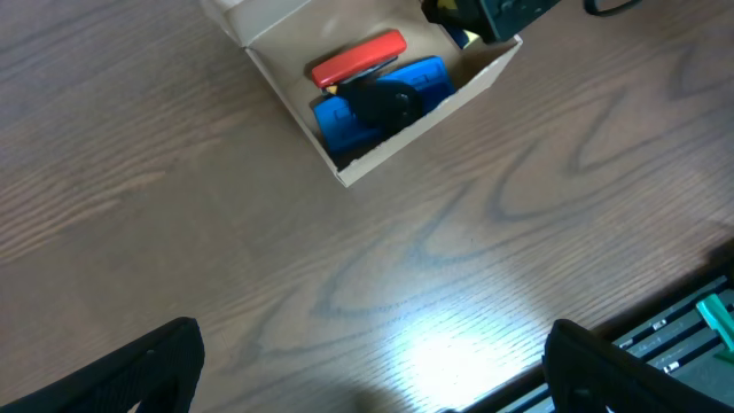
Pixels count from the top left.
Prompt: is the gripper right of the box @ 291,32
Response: Yep.

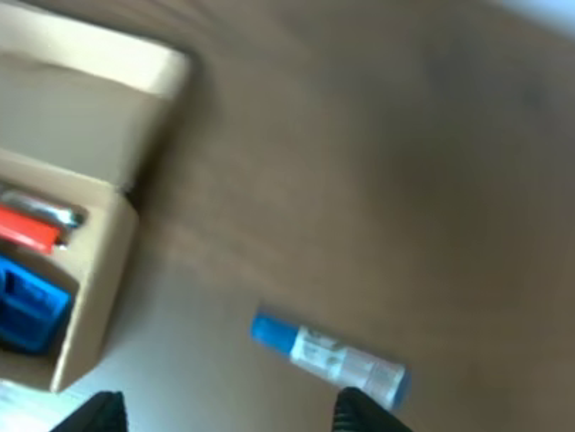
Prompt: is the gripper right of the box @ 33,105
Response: Yep.

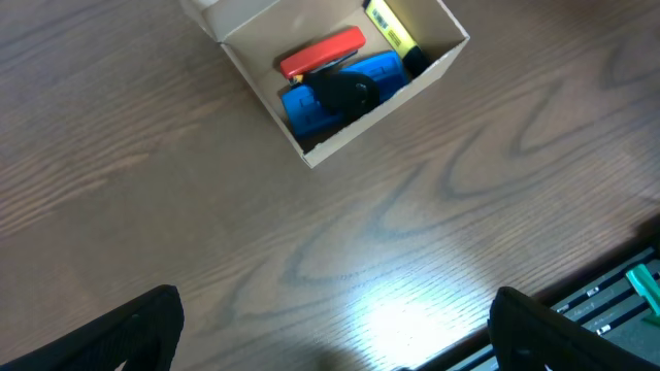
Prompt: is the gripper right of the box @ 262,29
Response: Yep.

